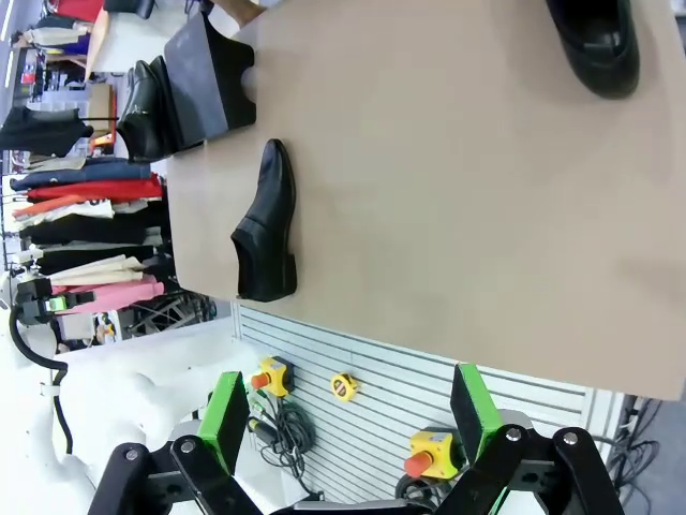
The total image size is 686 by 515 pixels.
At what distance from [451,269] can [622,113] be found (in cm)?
26.3

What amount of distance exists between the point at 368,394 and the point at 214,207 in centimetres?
54.1

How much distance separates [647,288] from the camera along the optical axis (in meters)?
0.29

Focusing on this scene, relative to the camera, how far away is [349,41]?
1.647 ft

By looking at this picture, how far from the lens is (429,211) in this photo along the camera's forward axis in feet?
1.51

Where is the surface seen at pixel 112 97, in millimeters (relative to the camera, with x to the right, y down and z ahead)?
(-4065, -2937, 5473)

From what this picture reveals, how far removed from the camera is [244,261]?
0.63 m

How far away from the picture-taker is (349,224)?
1.843 ft

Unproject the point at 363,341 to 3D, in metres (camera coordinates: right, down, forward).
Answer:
(0.038, 0.154, 0.777)

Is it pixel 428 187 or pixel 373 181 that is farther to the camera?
pixel 373 181

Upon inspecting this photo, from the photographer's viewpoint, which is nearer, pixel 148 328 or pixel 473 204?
pixel 473 204

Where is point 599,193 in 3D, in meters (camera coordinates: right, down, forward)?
(0.245, -0.069, 0.314)

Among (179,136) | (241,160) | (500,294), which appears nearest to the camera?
(500,294)

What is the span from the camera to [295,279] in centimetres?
66.4

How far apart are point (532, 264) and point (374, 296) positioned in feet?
0.77

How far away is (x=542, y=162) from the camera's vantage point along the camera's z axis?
0.35 meters

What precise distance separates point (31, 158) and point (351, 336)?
184.7 cm

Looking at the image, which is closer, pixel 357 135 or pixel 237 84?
pixel 357 135

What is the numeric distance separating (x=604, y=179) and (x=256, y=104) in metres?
0.60

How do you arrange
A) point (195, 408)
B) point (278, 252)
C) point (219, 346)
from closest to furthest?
point (278, 252) < point (195, 408) < point (219, 346)

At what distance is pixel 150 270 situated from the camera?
1.94 metres

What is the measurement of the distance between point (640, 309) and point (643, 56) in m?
0.24

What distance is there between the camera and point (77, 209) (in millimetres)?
1518
